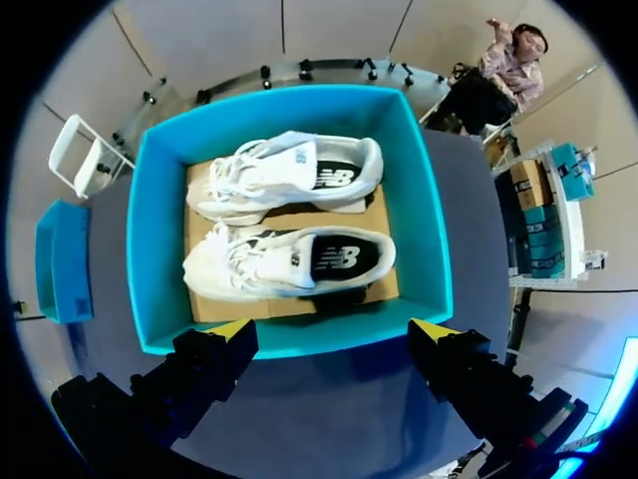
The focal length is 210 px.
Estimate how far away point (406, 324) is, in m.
0.196
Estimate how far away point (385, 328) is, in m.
0.198
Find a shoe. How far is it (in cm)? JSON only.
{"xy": [240, 264], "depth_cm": 22.5}
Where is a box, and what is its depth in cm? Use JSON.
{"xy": [209, 132], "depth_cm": 23.8}
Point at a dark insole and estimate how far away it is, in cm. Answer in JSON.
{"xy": [333, 174], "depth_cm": 29.3}
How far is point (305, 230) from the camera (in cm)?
21.9
